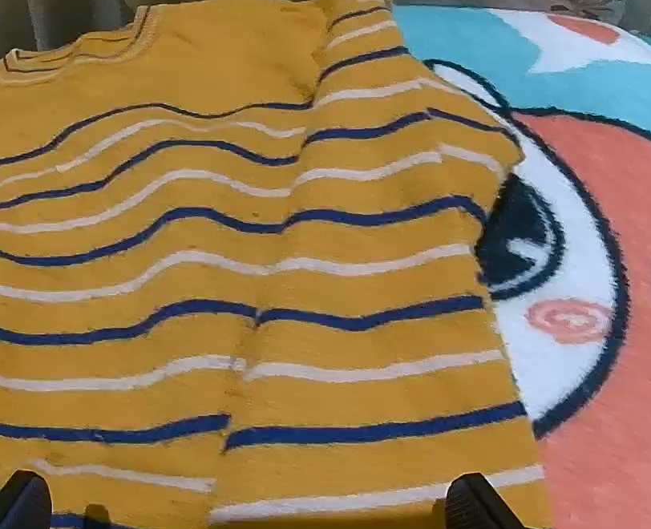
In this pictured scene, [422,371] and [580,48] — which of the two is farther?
[580,48]

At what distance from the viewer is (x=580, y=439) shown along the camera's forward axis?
0.473 feet

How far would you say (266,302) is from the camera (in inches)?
6.31

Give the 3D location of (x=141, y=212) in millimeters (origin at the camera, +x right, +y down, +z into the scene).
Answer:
(-75, -23, 192)

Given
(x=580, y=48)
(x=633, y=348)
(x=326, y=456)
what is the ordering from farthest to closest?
1. (x=580, y=48)
2. (x=633, y=348)
3. (x=326, y=456)

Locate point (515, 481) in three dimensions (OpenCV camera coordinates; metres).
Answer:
(0.058, 0.060, 0.125)

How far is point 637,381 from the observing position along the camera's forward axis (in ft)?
0.51

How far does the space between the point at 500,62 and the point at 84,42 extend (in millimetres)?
277

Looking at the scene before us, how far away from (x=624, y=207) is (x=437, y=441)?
0.15 m

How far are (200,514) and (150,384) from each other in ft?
0.16

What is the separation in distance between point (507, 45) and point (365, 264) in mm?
211

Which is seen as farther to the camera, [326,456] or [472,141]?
[472,141]

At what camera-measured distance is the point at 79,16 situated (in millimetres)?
329

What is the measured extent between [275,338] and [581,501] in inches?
4.57

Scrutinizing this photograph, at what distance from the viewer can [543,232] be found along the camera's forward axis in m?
0.19

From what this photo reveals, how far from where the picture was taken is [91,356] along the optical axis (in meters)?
0.16

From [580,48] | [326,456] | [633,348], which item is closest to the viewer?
[326,456]

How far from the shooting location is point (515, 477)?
0.413 ft

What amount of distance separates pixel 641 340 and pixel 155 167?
21.8 cm

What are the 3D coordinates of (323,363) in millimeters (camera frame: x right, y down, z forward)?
(0, 30, 147)

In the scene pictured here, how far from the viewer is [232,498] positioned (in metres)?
0.12

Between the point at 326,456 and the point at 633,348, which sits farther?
the point at 633,348

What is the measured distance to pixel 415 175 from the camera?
0.18 metres
